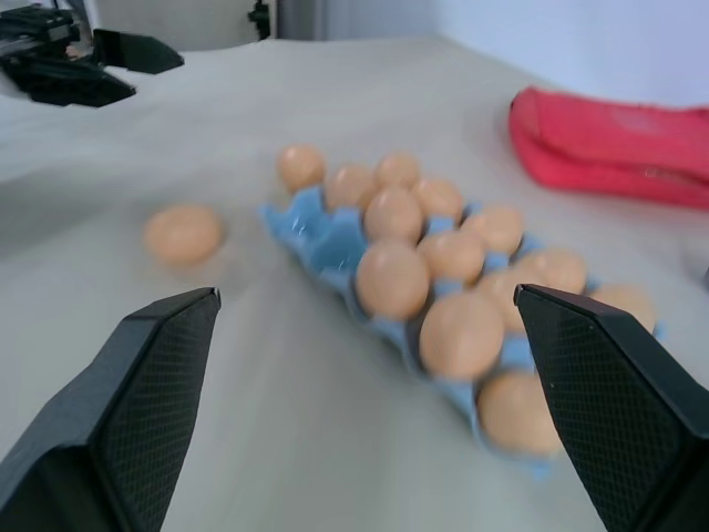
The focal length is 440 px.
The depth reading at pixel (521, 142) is 46 centimetres.
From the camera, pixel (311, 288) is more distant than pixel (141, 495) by 24 centimetres.
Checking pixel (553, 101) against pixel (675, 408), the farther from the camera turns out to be pixel (553, 101).
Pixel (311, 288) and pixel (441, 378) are 11 centimetres apart.
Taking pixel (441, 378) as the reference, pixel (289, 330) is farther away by 5 centimetres.
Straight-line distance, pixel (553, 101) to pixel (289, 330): 42 centimetres.
